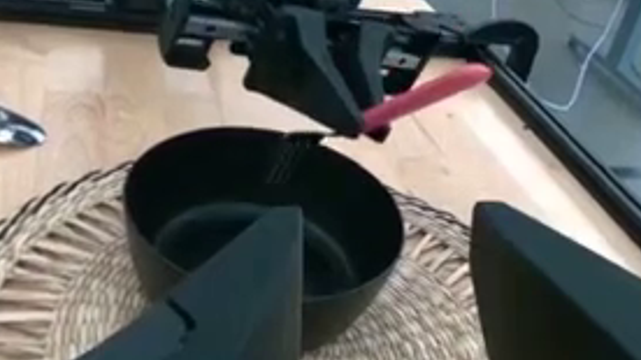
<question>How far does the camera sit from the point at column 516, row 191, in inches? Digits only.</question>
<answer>24.4</answer>
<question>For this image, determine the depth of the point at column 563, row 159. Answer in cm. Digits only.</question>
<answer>67.7</answer>
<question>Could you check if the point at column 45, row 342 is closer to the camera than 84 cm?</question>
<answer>yes</answer>
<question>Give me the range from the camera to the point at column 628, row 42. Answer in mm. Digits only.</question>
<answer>3167</answer>
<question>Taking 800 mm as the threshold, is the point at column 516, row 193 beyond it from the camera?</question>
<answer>no</answer>
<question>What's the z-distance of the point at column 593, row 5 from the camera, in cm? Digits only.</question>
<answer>411.3</answer>
